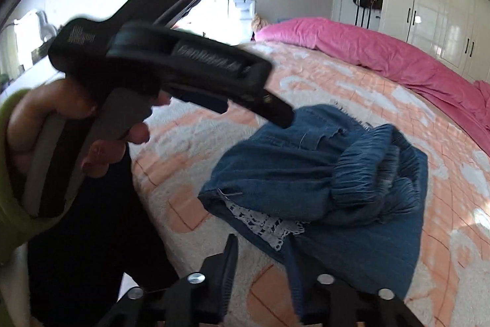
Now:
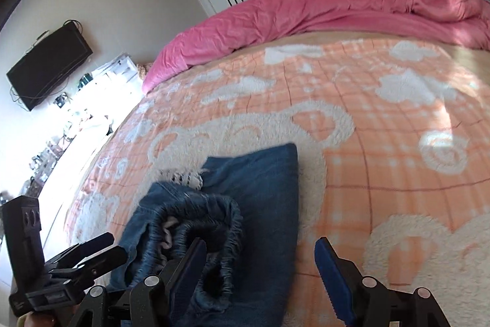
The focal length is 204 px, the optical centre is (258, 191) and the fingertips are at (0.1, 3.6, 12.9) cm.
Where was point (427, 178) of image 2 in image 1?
[475, 227]
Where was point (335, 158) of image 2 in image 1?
[438, 184]
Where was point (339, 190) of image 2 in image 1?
[439, 200]
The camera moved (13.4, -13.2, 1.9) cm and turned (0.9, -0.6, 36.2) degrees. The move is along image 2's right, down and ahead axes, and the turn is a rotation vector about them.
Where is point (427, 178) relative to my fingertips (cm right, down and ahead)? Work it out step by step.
In image 1: (475, 227)
Lens distortion: too large to triangulate
Depth ≈ 13.9 cm
Right of the camera ≈ 15.5 cm
Down from the camera ≈ -1.2 cm
Offset = (right, down, depth) - fingertips = (15.5, -1.2, 13.9) - (0.1, 3.6, 12.9) = (15.4, -4.8, 1.0) cm
Between the fingers? no
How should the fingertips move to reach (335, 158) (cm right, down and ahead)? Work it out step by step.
In image 1: (438, 184)
Lens distortion: too large to triangulate
Depth ≈ 19.3 cm
Right of the camera ≈ 7.8 cm
Down from the camera ≈ -3.3 cm
Offset = (right, down, depth) - fingertips = (7.8, -3.3, 19.3) - (0.1, 3.6, 12.9) = (7.7, -6.9, 6.4) cm
Between the fingers? no
